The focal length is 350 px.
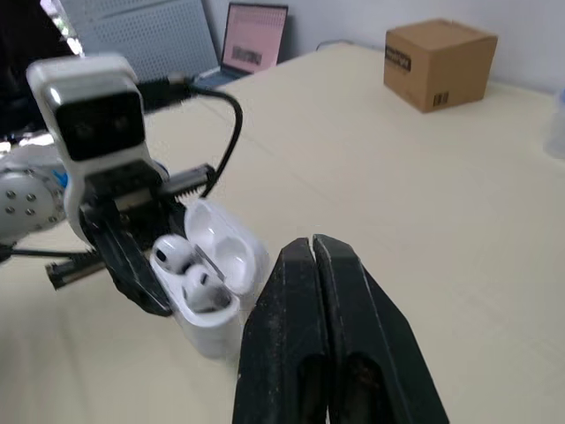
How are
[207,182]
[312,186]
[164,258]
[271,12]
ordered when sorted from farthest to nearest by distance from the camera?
[271,12], [312,186], [207,182], [164,258]

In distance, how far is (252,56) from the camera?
106.4 cm

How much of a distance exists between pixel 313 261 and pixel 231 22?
1.258 meters

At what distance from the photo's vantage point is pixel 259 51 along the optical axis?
103.3 centimetres

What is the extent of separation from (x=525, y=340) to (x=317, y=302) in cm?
27.4

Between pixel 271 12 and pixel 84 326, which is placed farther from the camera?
pixel 271 12

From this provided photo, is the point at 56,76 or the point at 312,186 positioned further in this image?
the point at 312,186

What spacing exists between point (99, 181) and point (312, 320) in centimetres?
17.0

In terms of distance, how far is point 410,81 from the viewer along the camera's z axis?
532mm

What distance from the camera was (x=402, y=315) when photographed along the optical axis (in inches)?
2.61

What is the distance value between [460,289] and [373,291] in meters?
0.272

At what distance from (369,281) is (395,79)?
1.922ft

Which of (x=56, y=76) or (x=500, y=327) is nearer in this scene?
(x=56, y=76)

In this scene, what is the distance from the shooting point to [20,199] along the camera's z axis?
0.245 meters

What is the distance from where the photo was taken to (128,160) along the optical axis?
0.198m

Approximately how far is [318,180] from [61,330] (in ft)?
1.054

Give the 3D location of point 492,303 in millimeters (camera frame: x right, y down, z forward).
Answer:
(174, 76, 286)

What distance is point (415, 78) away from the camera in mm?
518

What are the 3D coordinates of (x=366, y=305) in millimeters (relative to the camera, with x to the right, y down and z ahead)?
(16, 18, 66)

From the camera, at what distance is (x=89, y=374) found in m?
0.279

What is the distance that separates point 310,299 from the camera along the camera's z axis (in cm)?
6.6

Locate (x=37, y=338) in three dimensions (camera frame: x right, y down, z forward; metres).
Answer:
(-0.225, 0.115, 0.309)

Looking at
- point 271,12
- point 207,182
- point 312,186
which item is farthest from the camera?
point 271,12
